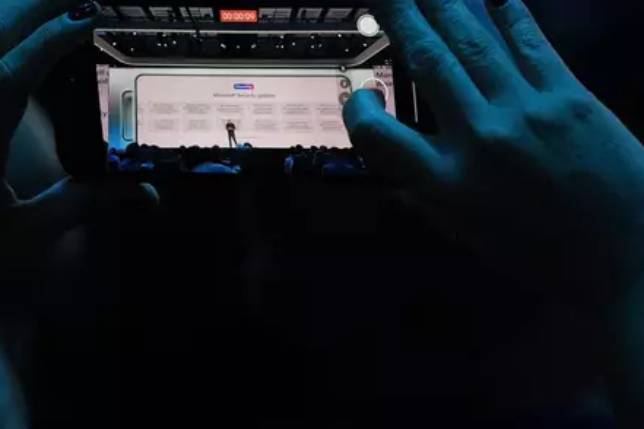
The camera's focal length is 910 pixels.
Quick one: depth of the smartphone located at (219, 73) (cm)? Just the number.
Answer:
35.4
